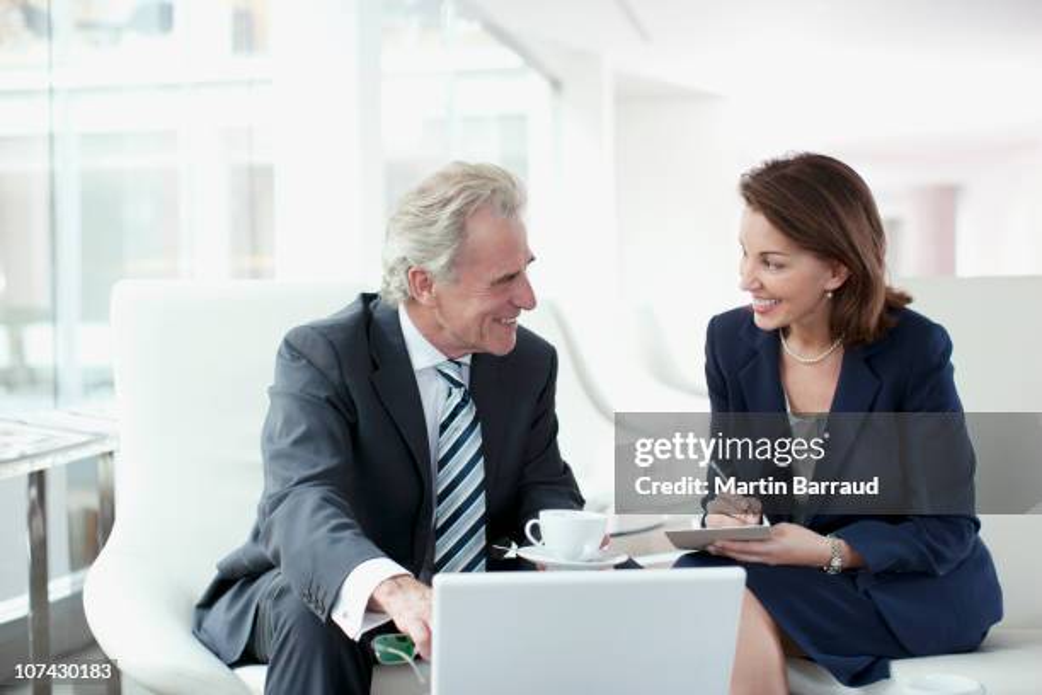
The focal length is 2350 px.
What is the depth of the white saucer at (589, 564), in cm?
335.0
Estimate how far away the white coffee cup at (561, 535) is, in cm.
335.5
